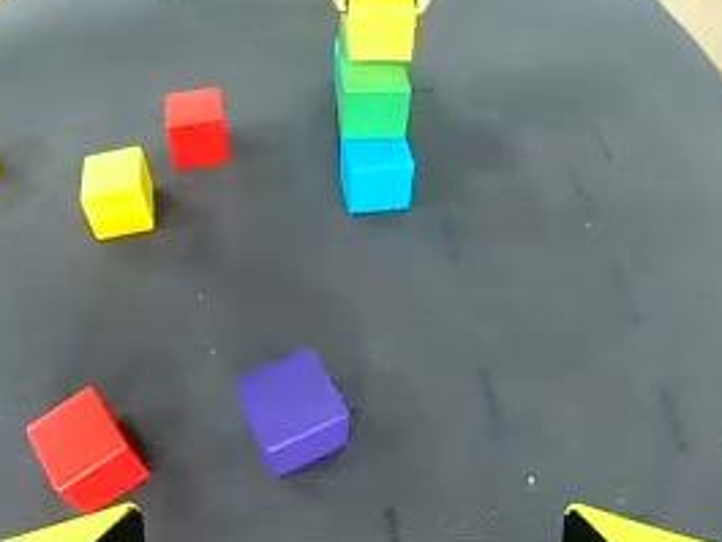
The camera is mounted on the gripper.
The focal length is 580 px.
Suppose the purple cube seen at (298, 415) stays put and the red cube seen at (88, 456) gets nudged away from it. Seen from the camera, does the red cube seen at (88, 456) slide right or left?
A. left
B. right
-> A. left
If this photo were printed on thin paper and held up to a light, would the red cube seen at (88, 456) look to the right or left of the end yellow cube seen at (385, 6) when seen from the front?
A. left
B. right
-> A. left
